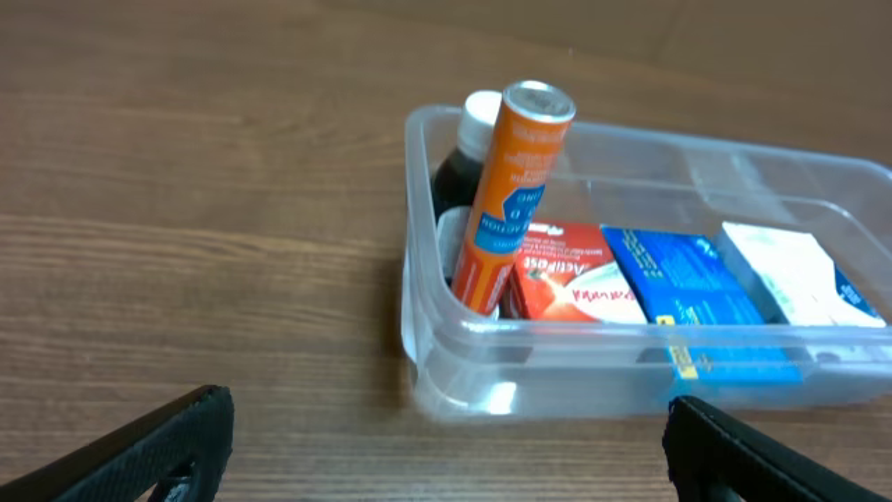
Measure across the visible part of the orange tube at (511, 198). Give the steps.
True span ≈ 2.5 cm
Edges: (479, 185), (536, 208)
Span in the image = √((536 − 479)² + (208 − 185)²) = 61 px
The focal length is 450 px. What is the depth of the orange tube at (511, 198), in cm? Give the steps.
Depth = focal length × true span ÷ span in the image = 450 × 2.5 ÷ 61 = 18.4 cm
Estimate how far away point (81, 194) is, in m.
0.27
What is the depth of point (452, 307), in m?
0.15
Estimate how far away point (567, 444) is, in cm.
22.9
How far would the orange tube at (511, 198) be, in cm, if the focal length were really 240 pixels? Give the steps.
Depth = focal length × true span ÷ span in the image = 240 × 2.5 ÷ 61 = 9.8 cm
